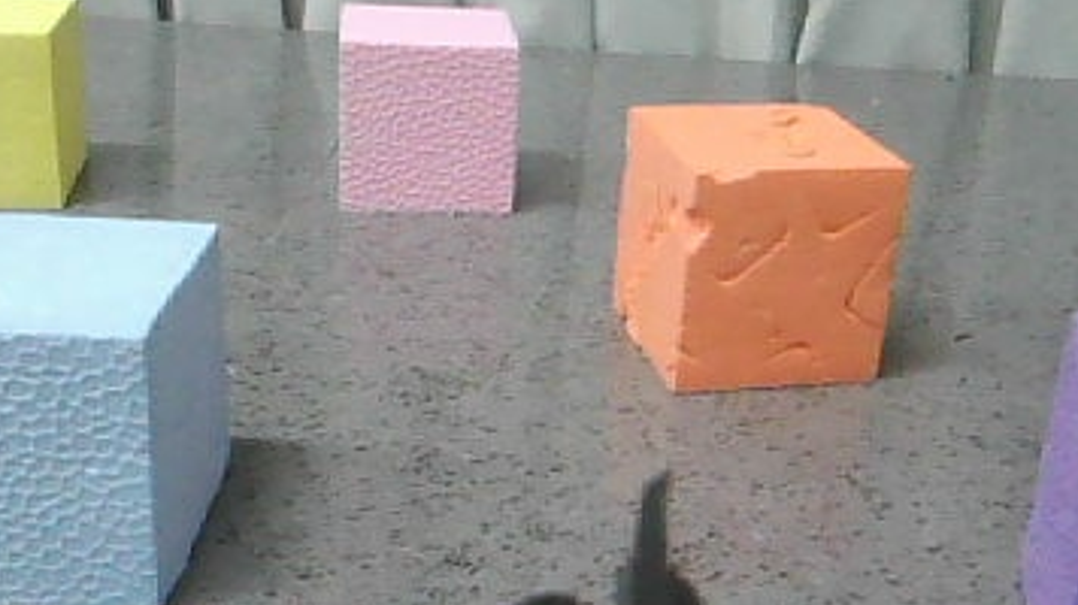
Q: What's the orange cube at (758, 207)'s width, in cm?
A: about 7.9 centimetres
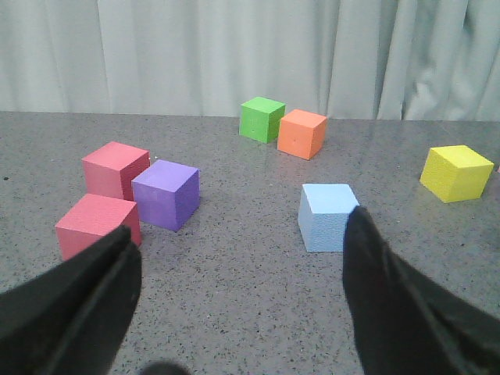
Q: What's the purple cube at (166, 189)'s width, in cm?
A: about 9.0 centimetres
